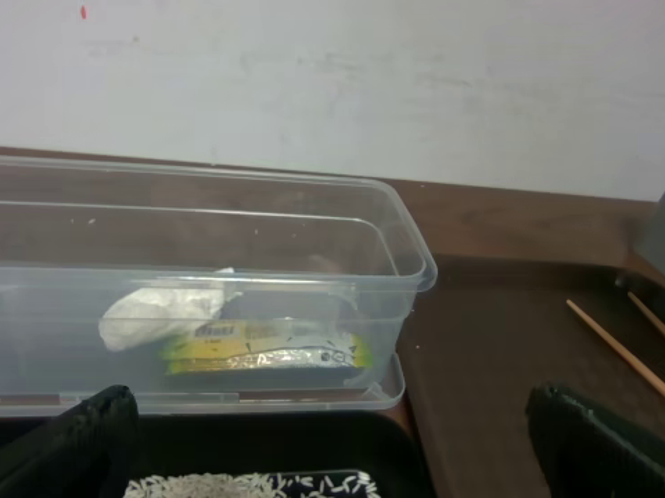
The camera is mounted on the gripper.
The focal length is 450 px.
the spot at [259, 382] distance from lens: 28.5 cm
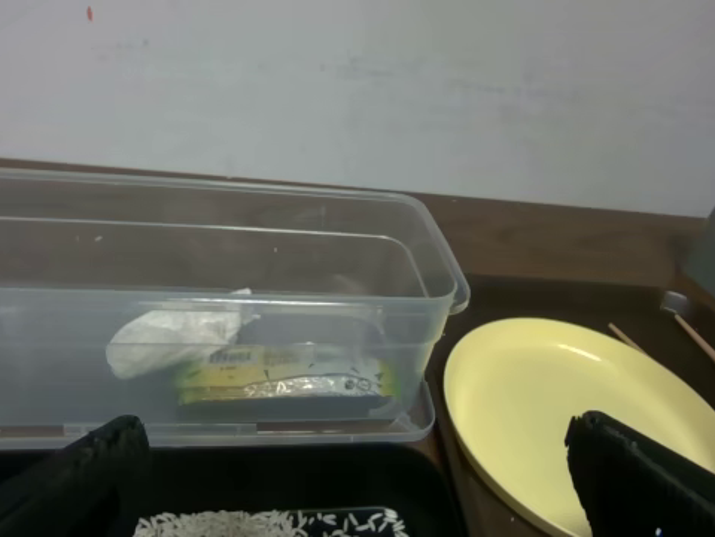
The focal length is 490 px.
the spot at [321, 158] distance from lens: 59.4 cm
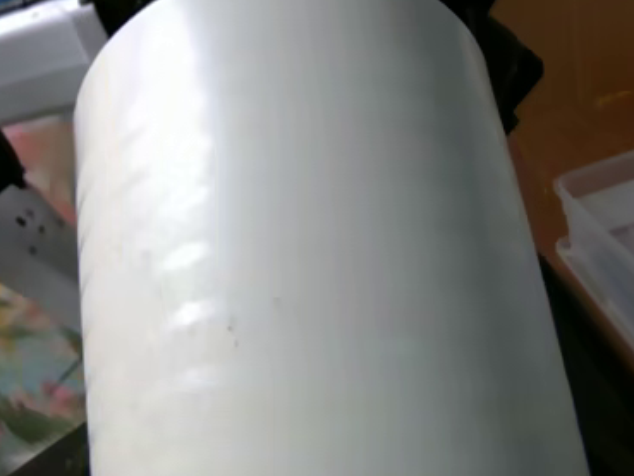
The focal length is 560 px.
the spot at [23, 43] distance from lens: 29.0 cm
